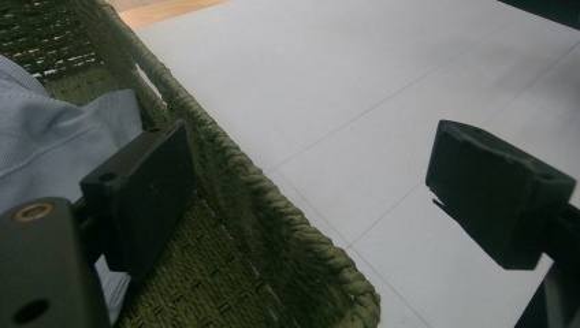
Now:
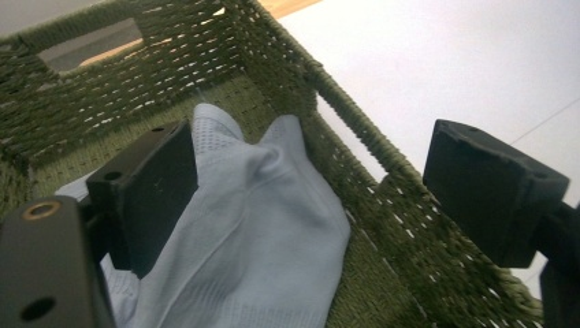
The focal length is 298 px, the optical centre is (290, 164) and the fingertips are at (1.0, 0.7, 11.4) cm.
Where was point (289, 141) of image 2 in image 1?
[121, 111]
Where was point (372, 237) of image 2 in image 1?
[212, 205]
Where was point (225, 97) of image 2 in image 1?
[75, 87]
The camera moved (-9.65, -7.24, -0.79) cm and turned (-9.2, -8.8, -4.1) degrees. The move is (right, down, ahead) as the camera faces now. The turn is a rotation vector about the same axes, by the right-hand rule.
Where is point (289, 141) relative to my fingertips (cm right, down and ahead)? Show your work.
Match in image 1: (121, 111)
Lens distortion: small
Without the rotation = (121, 111) rotated by (9.2, 8.8, 4.1) degrees = (177, 55)
Parallax in x = 177 - 289 = -112 px
Pixels from centre = 177 - 290 = -113 px
Depth = (focal length · move right - pixels from centre · move ahead) / parallax = (298 · (-9.65) - (-113) · (-0.79)) / (-112) = (-2875.7 - 89.27) / (-112) = -2964.97 / (-112) = 26.5 cm
Right of the camera = (x - centre x) · depth / focal length = (289 - 290) · 26.5 / 298 = -0.1 cm
Down from the camera = (y - centre y) · depth / focal length = (141 - 164) · 26.5 / 298 = -2.0 cm
From the fingertips = (right, down, depth) - fingertips = (-0.1, -2.0, 26.5) - (1.0, 0.7, 11.4) = (-1.1, -2.7, 15.1) cm
If I closed now, would that point be between the fingertips? no
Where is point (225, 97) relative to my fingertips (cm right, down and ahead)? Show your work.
Match in image 1: (75, 87)
Lens distortion: small
Without the rotation = (75, 87) rotated by (9.2, 8.8, 4.1) degrees = (136, 30)
Parallax in x = 136 - 225 = -89 px
Pixels from centre = 136 - 290 = -154 px
Depth = (focal length · move right - pixels from centre · move ahead) / parallax = (298 · (-9.65) - (-154) · (-0.79)) / (-89) = (-2875.7 - 121.66) / (-89) = -2997.36 / (-89) = 33.7 cm
Right of the camera = (x - centre x) · depth / focal length = (225 - 290) · 33.7 / 298 = -7.4 cm
Down from the camera = (y - centre y) · depth / focal length = (97 - 164) · 33.7 / 298 = -7.6 cm
From the fingertips = (right, down, depth) - fingertips = (-7.4, -7.6, 33.7) - (1.0, 0.7, 11.4) = (-8.4, -8.3, 22.3) cm
If I closed now, would that point be between the fingertips? no
